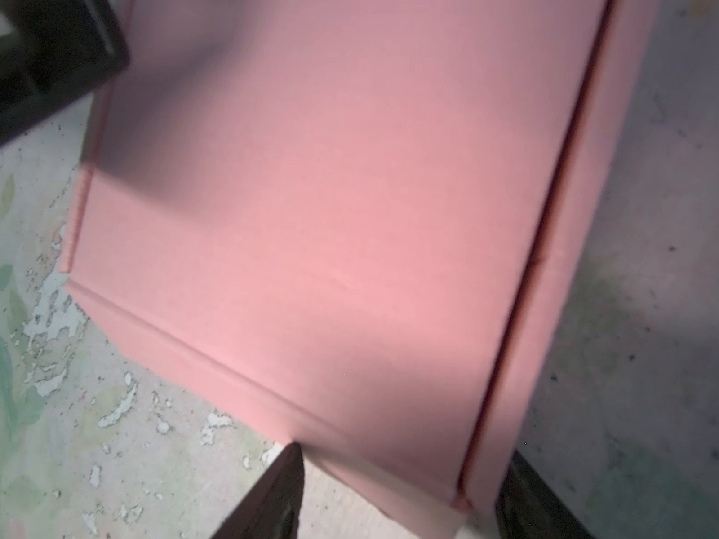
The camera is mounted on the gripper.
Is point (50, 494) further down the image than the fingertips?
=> yes
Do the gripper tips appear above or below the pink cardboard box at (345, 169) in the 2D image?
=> below
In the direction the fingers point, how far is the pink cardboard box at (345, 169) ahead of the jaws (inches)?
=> 0.5 in
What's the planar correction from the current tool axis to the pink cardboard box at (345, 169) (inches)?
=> 0.4 in to the left; 3.1 in up
